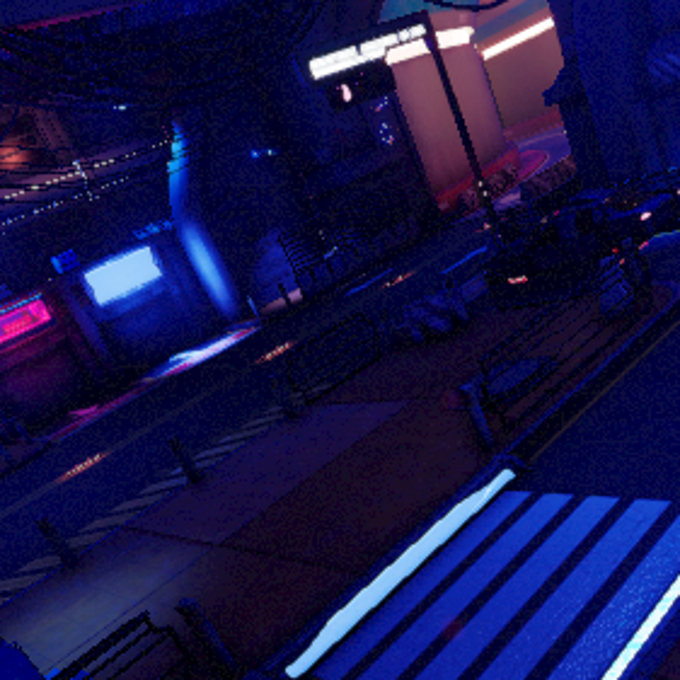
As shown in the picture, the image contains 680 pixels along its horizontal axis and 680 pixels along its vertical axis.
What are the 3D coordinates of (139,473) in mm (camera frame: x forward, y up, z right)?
(19925, -3482, -4891)

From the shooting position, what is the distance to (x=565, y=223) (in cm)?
1888

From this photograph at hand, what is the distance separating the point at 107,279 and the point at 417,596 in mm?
29721

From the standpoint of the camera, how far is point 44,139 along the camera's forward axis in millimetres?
42011

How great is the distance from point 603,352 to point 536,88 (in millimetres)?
70507

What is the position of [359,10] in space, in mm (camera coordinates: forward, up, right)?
(38854, 14206, 1281)

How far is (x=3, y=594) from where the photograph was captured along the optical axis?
15521 mm

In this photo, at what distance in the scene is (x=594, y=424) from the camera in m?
11.2

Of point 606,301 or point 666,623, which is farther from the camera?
point 606,301

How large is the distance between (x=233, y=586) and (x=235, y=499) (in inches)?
140

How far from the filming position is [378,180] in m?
39.3

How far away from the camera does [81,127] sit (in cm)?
4348

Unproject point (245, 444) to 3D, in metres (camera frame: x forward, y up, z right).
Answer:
(17.55, -2.44, -2.01)

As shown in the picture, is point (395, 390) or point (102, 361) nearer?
point (395, 390)

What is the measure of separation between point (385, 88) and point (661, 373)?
14272mm

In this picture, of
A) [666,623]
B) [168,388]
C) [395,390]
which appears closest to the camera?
[666,623]

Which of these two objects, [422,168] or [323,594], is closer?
[323,594]

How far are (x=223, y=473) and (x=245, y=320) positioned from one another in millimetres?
20943

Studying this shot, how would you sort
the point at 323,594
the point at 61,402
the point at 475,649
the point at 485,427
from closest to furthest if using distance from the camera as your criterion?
the point at 475,649 < the point at 323,594 < the point at 485,427 < the point at 61,402

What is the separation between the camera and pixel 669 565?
7.24m

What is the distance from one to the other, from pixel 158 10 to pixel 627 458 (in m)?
28.1

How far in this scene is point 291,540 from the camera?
11461 mm

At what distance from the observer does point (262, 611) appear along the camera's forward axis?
384 inches
